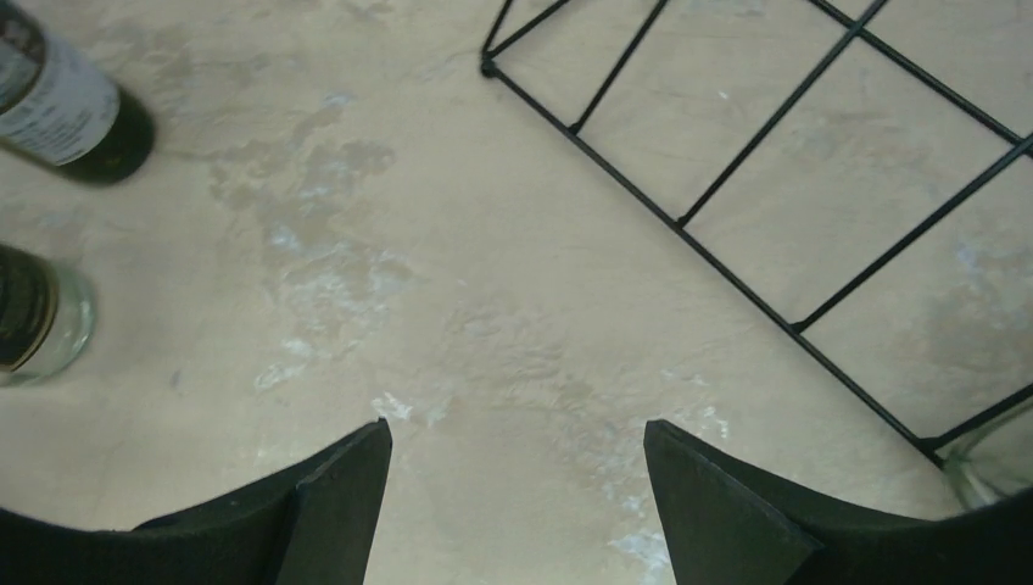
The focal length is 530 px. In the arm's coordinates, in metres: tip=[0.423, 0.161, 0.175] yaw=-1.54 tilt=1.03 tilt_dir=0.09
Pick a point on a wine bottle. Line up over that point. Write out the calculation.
Wine bottle: pixel (44, 291)
Where the gripper would land: (546, 443)
Error right in the image ≈ -0.283 m
Error up in the image ≈ 0.084 m
Image right, in the arm's axes = (cos(yaw), sin(yaw)) = (cos(-1.54), sin(-1.54)) = (0.031, -1.000)
Image up, in the arm's axes = (-sin(yaw), cos(yaw)) = (1.000, 0.031)
Move = error right * image right + error up * image up = -0.283 * (0.031, -1.000) + 0.084 * (1.000, 0.031) = (0.075, 0.286) m
Goal = tip + move = (0.423, 0.161) + (0.075, 0.286) = (0.498, 0.447) m
Length of the move = sqrt(0.075^2 + 0.286^2) = 0.296 m
Lined up already (within 0.02 m)? 0.296 >= 0.02, so no
